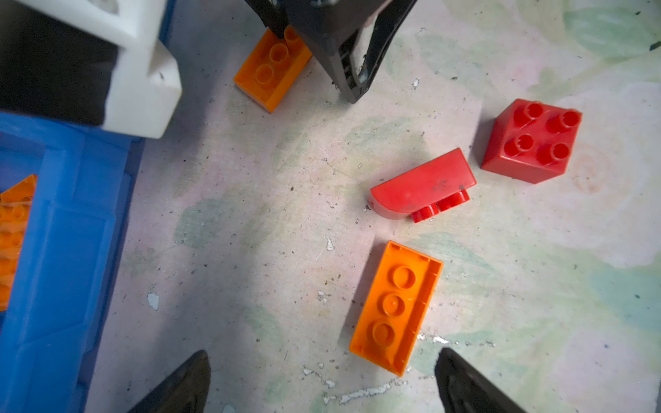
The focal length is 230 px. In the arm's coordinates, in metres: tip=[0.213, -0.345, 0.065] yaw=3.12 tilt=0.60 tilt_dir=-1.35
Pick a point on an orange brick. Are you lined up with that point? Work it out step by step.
Orange brick: at (386, 331)
Spot straight below the gripper: (336, 315)
Offset right in the picture ≈ 0.030 m
Offset up in the picture ≈ -0.005 m
Picture right, in the arm's axes = (cos(yaw), sin(yaw)) = (cos(3.12), sin(3.12)) = (-1.000, 0.022)
Picture up, in the arm's axes = (-sin(yaw), cos(yaw)) = (-0.022, -1.000)
Move = offset right * picture right + offset up * picture up = 0.030 * (-1.000, 0.022) + (-0.005) * (-0.022, -1.000) = (-0.030, 0.006) m
New position = tip + move = (0.213, -0.345) + (-0.030, 0.006) = (0.183, -0.339) m
Distance to move = sqrt((-0.030)^2 + 0.006^2) = 0.031 m
Lined up (within 0.02 m)? 0.031 >= 0.02, so no
